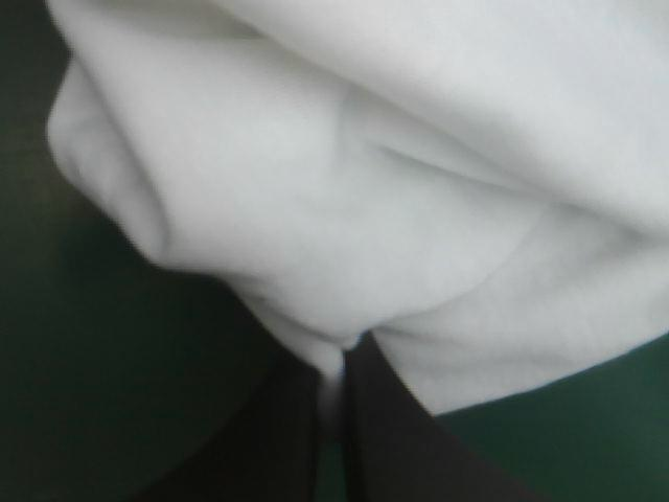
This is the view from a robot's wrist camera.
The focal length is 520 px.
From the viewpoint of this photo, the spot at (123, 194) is 8 cm away.
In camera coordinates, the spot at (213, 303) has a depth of 12 cm.
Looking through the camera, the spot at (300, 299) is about 9 cm away.
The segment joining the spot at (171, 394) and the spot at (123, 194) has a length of 6 cm.
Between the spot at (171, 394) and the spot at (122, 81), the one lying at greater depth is the spot at (171, 394).
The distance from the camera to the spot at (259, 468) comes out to 7 cm.
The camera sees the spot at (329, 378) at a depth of 10 cm.
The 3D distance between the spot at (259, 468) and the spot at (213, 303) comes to 6 cm.
